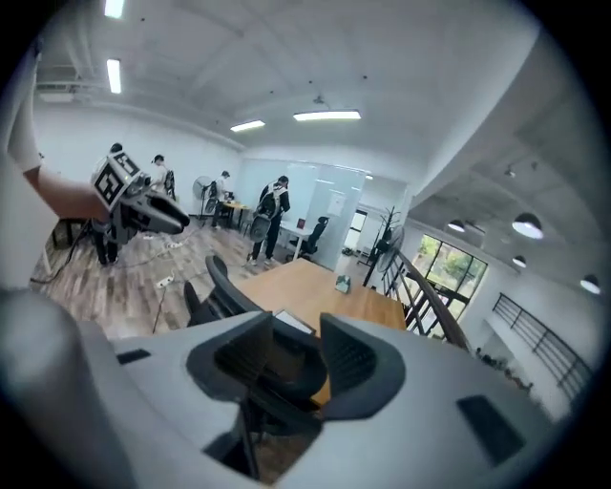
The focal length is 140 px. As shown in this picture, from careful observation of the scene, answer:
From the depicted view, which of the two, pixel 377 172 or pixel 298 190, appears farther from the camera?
pixel 298 190

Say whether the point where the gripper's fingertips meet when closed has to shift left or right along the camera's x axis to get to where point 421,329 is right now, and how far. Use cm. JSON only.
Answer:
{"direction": "right", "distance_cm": 87.0}

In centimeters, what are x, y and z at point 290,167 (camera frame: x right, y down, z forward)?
(-23.6, -214.9, 384.0)

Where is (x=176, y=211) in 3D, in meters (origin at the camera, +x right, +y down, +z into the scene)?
(-0.271, -0.069, 0.258)

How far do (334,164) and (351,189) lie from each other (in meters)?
0.746

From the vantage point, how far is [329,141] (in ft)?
10.322

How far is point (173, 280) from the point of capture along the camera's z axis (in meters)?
1.570

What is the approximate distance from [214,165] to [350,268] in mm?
5527

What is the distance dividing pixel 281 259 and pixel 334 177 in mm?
2361

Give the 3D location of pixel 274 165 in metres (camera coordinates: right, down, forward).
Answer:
(-0.756, -2.384, 4.115)

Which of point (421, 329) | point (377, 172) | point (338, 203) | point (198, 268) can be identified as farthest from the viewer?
point (338, 203)

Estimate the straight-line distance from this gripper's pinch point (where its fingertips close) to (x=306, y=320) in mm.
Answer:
659

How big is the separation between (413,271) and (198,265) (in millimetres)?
3103

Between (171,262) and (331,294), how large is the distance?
2508 mm

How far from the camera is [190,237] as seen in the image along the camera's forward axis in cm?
299.3

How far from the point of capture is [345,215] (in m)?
3.328

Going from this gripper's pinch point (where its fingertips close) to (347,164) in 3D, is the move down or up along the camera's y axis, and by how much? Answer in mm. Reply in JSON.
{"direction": "up", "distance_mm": 1884}

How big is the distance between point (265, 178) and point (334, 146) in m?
2.292

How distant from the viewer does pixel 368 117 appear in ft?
7.657

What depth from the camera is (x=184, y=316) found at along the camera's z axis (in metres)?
1.169

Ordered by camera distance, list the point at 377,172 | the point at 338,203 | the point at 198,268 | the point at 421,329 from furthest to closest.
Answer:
the point at 338,203
the point at 377,172
the point at 198,268
the point at 421,329

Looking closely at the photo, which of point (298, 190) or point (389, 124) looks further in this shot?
point (298, 190)

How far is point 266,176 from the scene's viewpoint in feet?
14.045

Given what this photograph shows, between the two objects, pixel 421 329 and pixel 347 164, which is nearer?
pixel 421 329

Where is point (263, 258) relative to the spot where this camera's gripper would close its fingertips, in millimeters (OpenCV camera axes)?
(-764, 288, 3006)

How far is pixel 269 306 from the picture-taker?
0.703 meters

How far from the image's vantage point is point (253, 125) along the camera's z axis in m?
2.959
